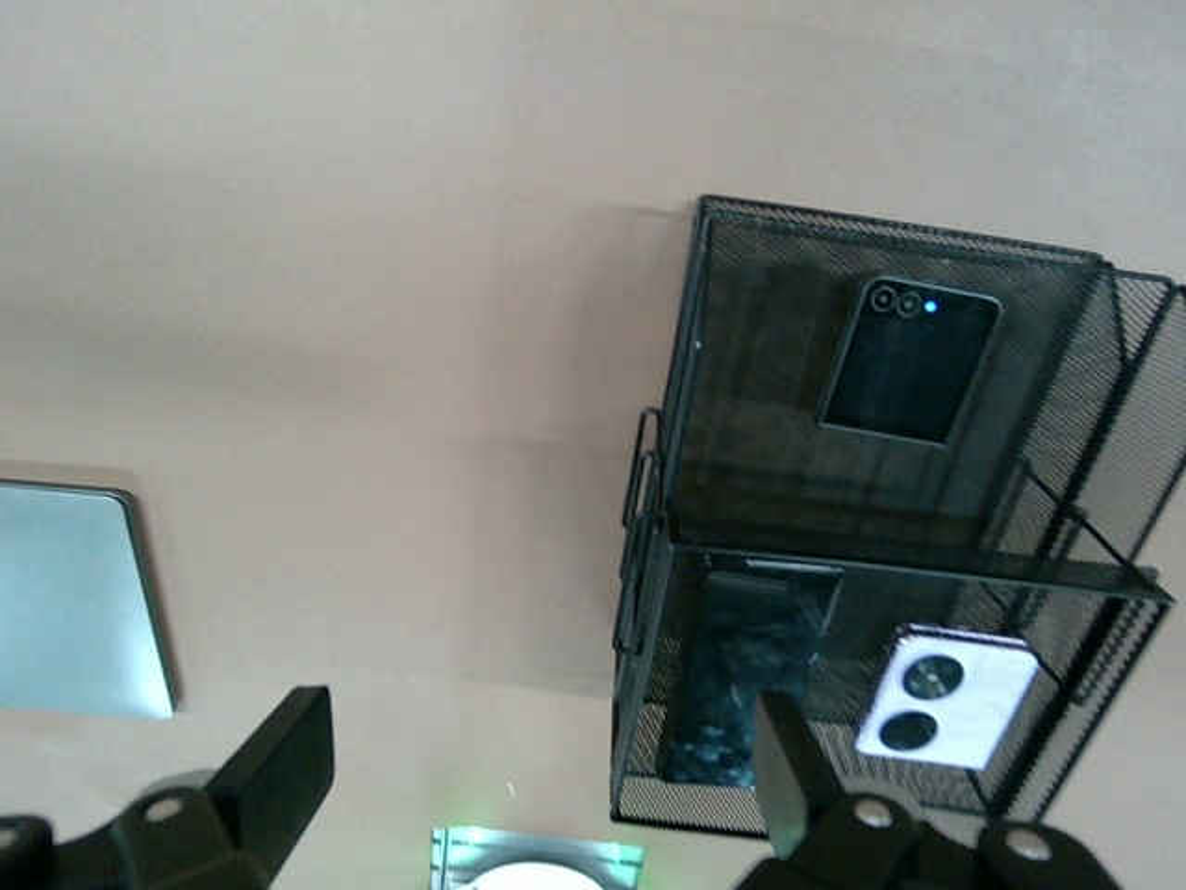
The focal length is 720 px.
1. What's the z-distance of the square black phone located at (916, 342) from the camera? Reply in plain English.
Seen from the camera, the square black phone located at (916, 342) lies at a depth of 0.360 metres.
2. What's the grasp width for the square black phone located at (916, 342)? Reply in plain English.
The span of the square black phone located at (916, 342) from edge to edge is 0.074 metres.
